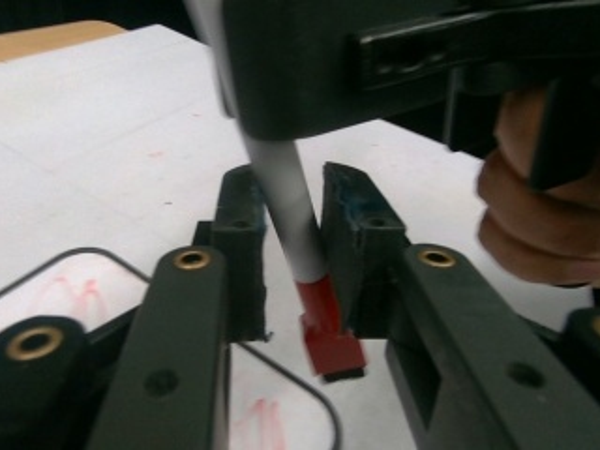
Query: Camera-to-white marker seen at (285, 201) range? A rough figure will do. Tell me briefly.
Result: Maybe 0.08m.
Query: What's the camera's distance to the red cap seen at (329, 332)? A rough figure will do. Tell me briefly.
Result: Maybe 0.10m.
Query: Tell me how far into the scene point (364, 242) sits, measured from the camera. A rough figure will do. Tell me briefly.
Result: Somewhere near 0.07m.
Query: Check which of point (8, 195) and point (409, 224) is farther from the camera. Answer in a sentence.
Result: I think point (409, 224).
